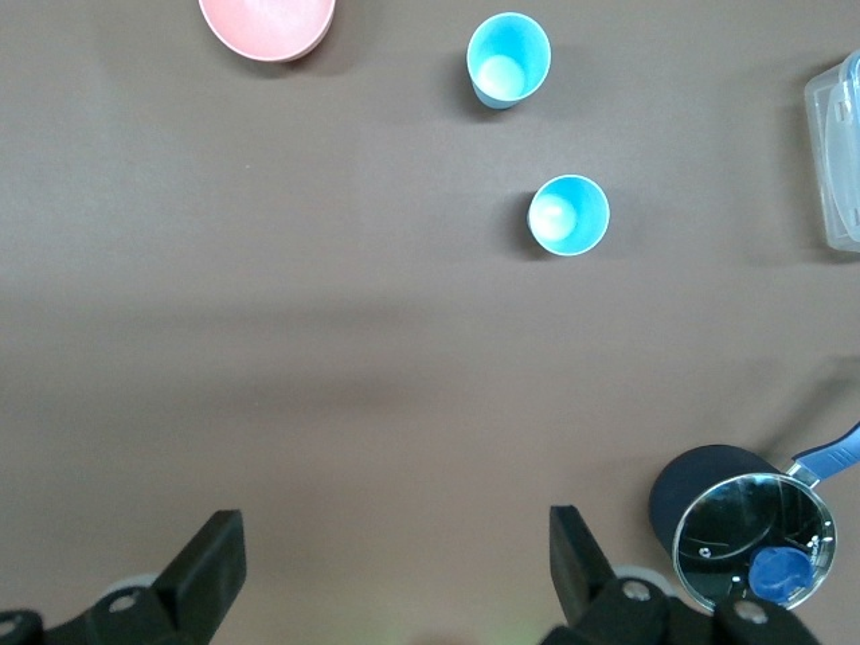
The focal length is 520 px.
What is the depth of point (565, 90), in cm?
55.5
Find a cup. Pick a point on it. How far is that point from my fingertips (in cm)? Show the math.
Where the fingertips would meet: at (399, 513), depth ≈ 16.4 cm
Cup: at (508, 54), depth ≈ 53.8 cm
Ahead = object depth − fingertip depth = 53.8 − 16.4 = 37.4 cm
Right of the fingertips ≈ 8.9 cm
Down from the fingertips ≈ -34.1 cm
Straight-line distance = √(ahead² + right² + down²) = √(37.4² + 8.9² + (-34.1)²) = 51.4 cm
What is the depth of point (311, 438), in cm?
63.7
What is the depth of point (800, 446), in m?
0.62
